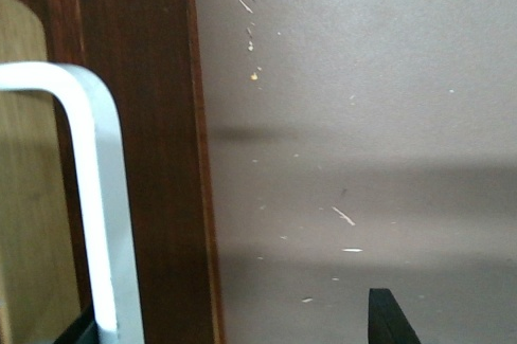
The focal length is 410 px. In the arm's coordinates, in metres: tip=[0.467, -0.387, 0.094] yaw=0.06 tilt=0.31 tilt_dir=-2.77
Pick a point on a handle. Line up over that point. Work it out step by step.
Handle: pixel (86, 100)
Spot straight below the gripper: (305, 216)
Error right in the image ≈ -0.033 m
Error up in the image ≈ 0.083 m
Image right, in the arm's axes = (cos(yaw), sin(yaw)) = (cos(0.06), sin(0.06)) = (0.998, 0.060)
Image up, in the arm's axes = (-sin(yaw), cos(yaw)) = (-0.060, 0.998)
Move = error right × image right + error up × image up = -0.033 × (0.998, 0.060) + 0.083 × (-0.060, 0.998) = (-0.038, 0.081) m
Goal = tip + move = (0.467, -0.387) + (-0.038, 0.081) = (0.429, -0.306) m
Distance to move = √((-0.038)² + 0.081²) = 0.089 m
Lined up before the move (within 0.02 m)? 0.089 ≥ 0.02, so no
